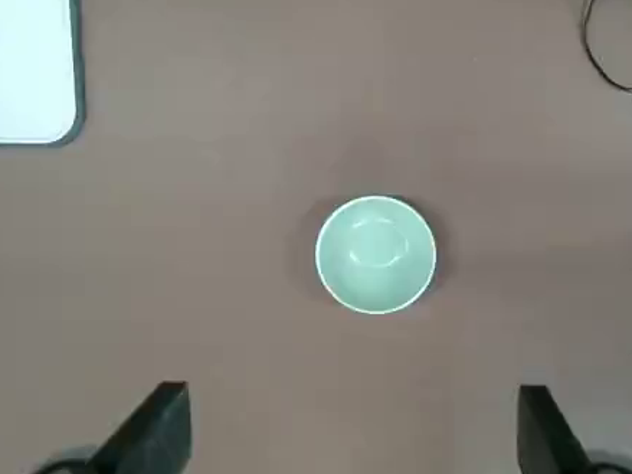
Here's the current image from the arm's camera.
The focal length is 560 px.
Q1. How far off is the small green bowl at pixel x=376, y=244 from whoever took this picture (millimetres)? Roughly is fine. Return JSON.
A1. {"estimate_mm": 601}

Q2. Test: the small green bowl at pixel x=376, y=244 width greater than 90mm? Return JSON.
A2. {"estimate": true}

